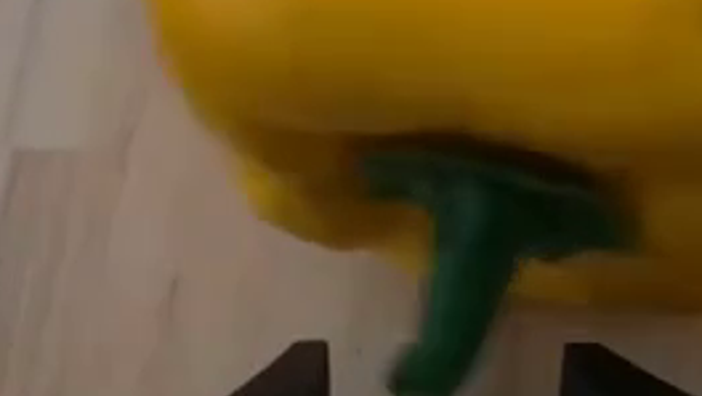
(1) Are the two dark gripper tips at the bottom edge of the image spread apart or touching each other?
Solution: Spread apart
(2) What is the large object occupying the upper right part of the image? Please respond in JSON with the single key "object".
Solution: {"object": "yellow bell pepper"}
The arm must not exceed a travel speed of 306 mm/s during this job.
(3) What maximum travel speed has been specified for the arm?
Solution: 306 mm/s
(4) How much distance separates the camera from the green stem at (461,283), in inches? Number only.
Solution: 3.4
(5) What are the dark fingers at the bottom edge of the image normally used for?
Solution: They are normally used to grasp and hold objects.
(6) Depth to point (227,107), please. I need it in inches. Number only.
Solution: 3.0
